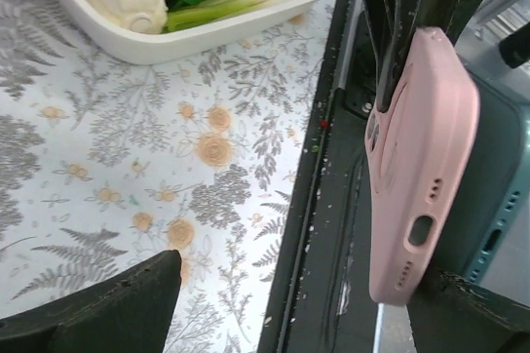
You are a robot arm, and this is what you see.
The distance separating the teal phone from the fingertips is 3.5 inches.
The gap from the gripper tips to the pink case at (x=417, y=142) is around 2.8 inches.
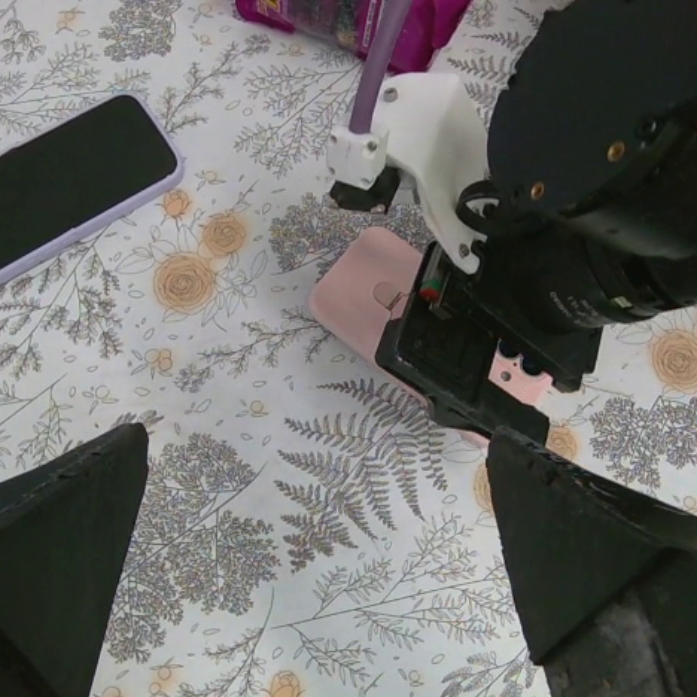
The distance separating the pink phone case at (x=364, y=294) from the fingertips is 9.1 inches.
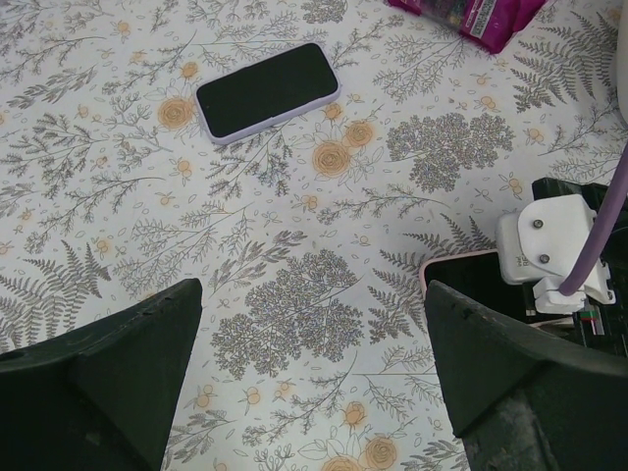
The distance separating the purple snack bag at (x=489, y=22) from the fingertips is 15.2 inches.
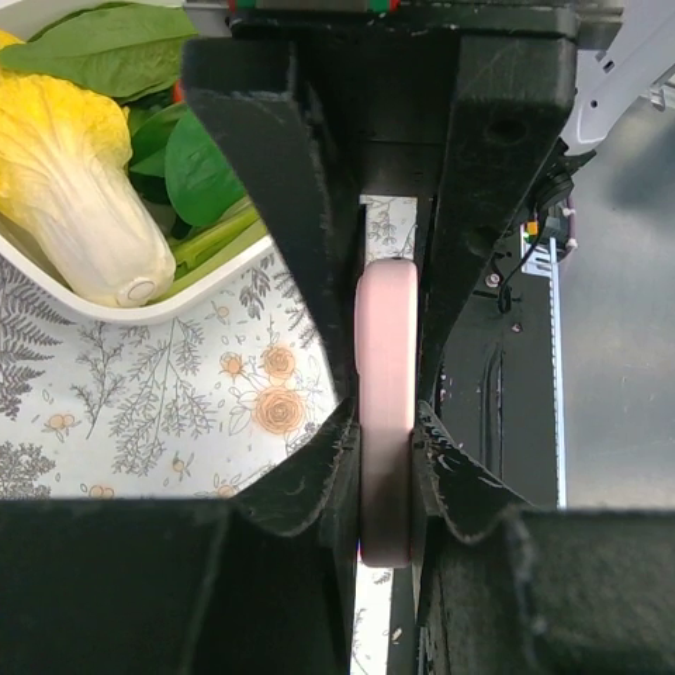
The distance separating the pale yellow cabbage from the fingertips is 14.3 inches.
